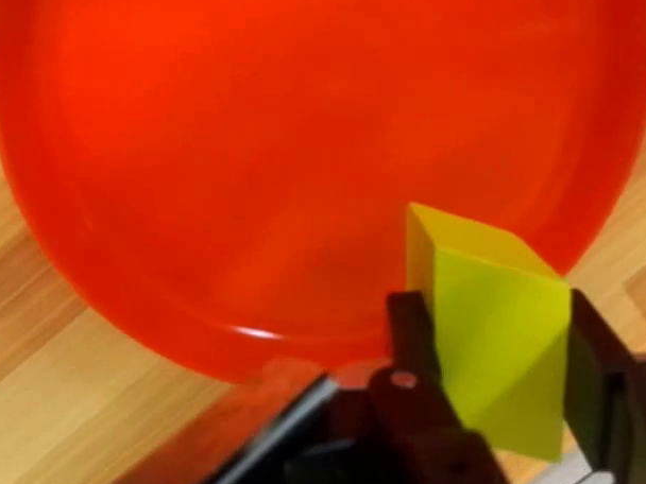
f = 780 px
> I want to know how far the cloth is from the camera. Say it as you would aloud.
no cloth in this image
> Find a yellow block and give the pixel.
(502,344)
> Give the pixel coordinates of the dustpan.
not in frame
